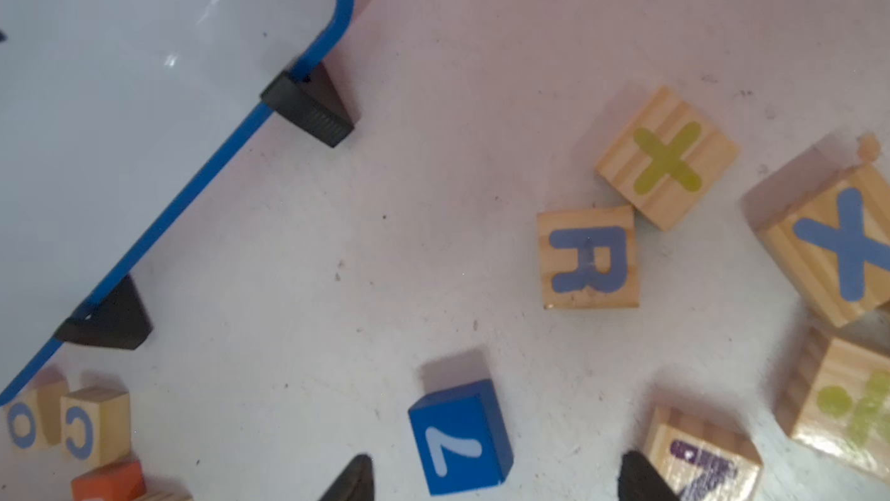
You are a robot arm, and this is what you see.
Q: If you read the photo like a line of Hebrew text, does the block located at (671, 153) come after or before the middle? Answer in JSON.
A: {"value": "before"}
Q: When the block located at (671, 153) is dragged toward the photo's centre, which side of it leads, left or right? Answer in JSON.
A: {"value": "left"}
